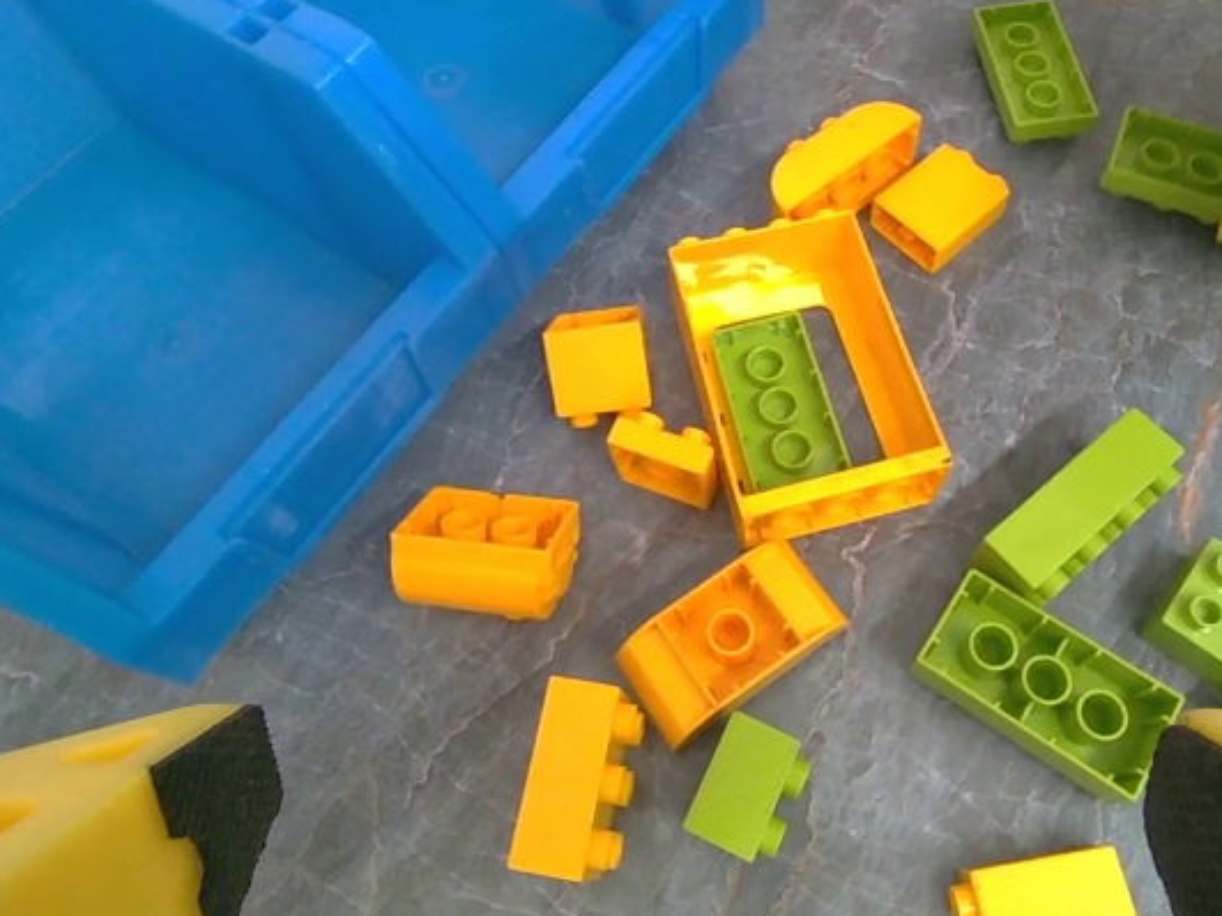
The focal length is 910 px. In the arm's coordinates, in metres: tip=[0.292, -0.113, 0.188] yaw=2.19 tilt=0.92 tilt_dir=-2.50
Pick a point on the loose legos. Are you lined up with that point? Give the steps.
Loose legos: at (735, 654)
Going straight down, the gripper lands at: (737, 823)
Error right in the picture: about 0.001 m
Error up in the picture: about 0.044 m
Picture right, in the arm's axes = (cos(yaw), sin(yaw)) = (cos(2.19), sin(2.19)) = (-0.580, 0.814)
Picture up, in the arm's axes = (-sin(yaw), cos(yaw)) = (-0.814, -0.580)
Move = error right * picture right + error up * picture up = 0.001 * (-0.580, 0.814) + 0.044 * (-0.814, -0.580) = (-0.036, -0.025) m
Goal = tip + move = (0.292, -0.113) + (-0.036, -0.025) = (0.256, -0.138) m
Length of the move = sqrt((-0.036)^2 + (-0.025)^2) = 0.044 m
Lined up (within 0.02 m)? 0.044 >= 0.02, so no
